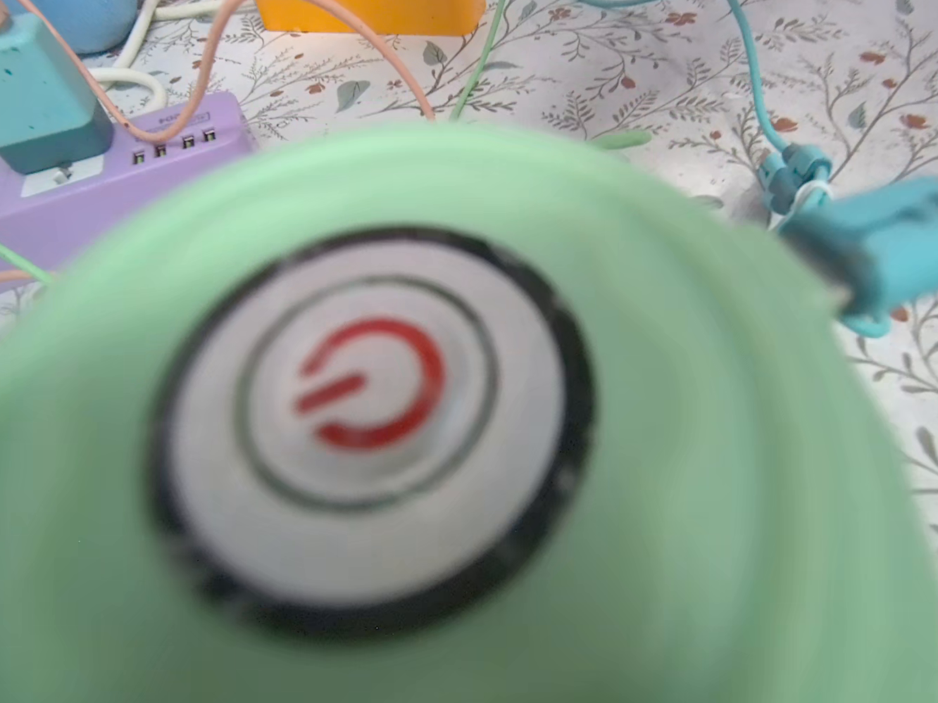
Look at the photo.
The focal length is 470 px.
- In the camera view, which side of the purple power strip, right or left, faces away from the gripper?
- Left.
- Splitting the photo into two halves along a vertical line through the gripper, is the teal plug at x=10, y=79 found in the left or right part?
- Left.
- If the image centre were the origin and the x-axis pointed right, would the teal plug's x value be negative or positive?
- Negative.
